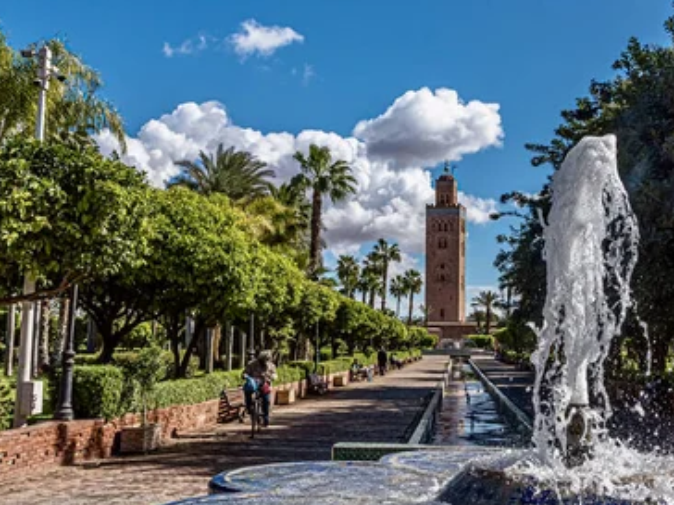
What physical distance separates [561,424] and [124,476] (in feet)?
22.7

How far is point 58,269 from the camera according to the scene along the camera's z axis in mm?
10282

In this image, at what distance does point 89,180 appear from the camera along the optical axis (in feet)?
33.5

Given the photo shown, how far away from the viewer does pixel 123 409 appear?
13.4 metres

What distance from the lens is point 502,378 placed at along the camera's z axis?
4006cm

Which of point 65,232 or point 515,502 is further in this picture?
point 65,232

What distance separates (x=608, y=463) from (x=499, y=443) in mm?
8476

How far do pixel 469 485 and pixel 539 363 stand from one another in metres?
1.82

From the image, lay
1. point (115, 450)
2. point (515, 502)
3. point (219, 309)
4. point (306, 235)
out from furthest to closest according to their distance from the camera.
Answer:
point (306, 235)
point (219, 309)
point (115, 450)
point (515, 502)

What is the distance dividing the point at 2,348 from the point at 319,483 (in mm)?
37926

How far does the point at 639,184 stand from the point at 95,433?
455 inches

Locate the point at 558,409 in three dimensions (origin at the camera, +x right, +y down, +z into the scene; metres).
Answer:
(1.61, 1.15, 5.74)

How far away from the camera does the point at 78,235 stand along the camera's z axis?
33.0ft

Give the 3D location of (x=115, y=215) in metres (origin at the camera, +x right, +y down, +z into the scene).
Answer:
(-2.75, -0.46, 10.37)

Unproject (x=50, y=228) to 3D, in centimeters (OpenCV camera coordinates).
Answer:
(-340, -28, 995)

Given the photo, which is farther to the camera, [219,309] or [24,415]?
[219,309]

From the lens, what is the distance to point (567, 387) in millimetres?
5864

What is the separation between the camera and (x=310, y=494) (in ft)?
18.0

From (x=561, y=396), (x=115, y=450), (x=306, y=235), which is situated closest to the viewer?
(x=561, y=396)

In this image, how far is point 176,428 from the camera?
15.2 metres

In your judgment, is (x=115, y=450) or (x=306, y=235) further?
(x=306, y=235)

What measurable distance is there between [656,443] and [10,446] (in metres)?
10.8

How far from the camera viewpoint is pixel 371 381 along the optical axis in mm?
38908
